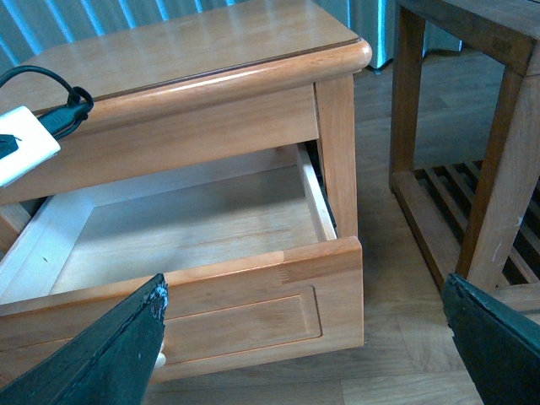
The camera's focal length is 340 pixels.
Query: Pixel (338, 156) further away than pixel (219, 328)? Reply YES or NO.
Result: YES
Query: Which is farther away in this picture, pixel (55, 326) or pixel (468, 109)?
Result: Pixel (468, 109)
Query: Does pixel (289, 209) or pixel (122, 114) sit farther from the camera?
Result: Pixel (289, 209)
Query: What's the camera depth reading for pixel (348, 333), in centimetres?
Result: ~30.8 cm
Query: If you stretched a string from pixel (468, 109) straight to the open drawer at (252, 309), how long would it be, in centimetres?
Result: ~117.9 cm
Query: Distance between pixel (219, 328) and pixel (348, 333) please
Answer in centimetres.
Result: ~11.8 cm
